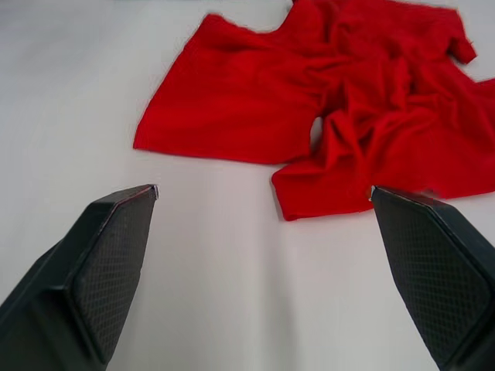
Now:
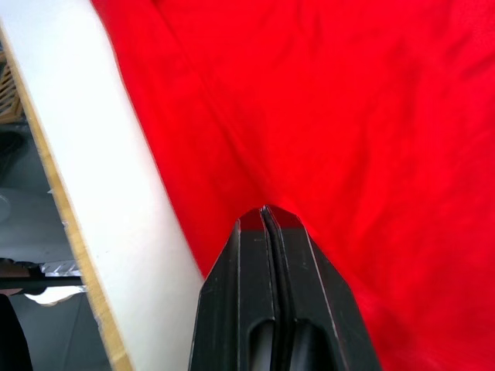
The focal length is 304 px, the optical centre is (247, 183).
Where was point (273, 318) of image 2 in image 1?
on the gripper
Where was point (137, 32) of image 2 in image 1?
out of view
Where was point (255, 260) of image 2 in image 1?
on the gripper
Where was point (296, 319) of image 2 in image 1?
on the gripper
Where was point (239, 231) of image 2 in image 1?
on the gripper
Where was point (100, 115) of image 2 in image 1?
out of view
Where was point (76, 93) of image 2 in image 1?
out of view
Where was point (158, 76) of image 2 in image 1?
out of view
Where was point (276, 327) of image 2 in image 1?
on the gripper
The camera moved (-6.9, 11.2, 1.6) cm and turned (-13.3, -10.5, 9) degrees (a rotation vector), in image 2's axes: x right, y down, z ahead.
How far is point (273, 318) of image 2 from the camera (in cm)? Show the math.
Match in image 1: it moves with the camera, so can't triangulate
Depth by eye: about 5.6 cm
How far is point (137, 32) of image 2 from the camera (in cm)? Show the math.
Match in image 1: out of view, so can't triangulate
Depth by eye: about 21.3 cm
